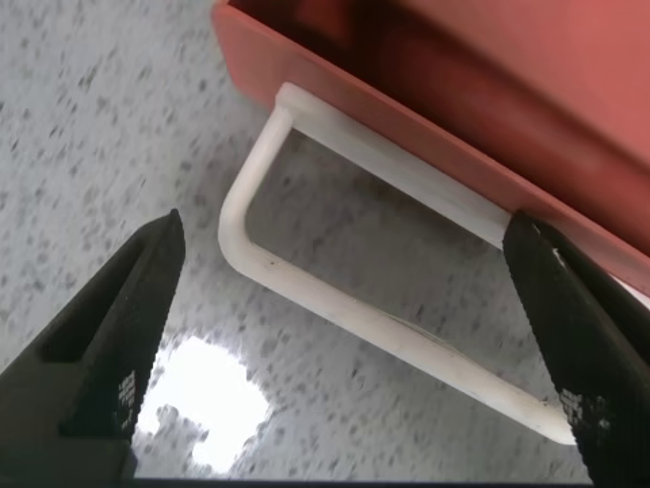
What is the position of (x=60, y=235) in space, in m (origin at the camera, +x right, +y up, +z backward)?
(-0.101, 0.003, -0.163)

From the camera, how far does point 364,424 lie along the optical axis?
0.185 meters

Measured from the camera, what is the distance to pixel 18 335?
16.4cm

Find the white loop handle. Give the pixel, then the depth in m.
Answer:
(327, 305), 0.137 m

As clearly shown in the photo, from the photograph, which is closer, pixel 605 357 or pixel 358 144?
pixel 605 357

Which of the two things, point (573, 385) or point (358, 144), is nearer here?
point (573, 385)

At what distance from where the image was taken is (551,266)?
0.102 meters

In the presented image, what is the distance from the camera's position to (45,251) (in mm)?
163

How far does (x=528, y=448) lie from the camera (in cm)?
19.6

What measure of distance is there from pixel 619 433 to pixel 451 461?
129 millimetres

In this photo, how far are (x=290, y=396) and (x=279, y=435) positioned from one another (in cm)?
1.7

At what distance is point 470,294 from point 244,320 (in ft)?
0.310

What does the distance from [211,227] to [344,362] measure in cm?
7.7

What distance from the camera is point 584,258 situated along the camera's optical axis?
10.0 cm

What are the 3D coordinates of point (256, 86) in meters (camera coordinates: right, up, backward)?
(-0.023, 0.052, -0.145)

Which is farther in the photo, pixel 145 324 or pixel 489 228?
pixel 489 228

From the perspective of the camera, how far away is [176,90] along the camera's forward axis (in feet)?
0.542

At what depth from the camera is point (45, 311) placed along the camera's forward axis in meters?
0.164
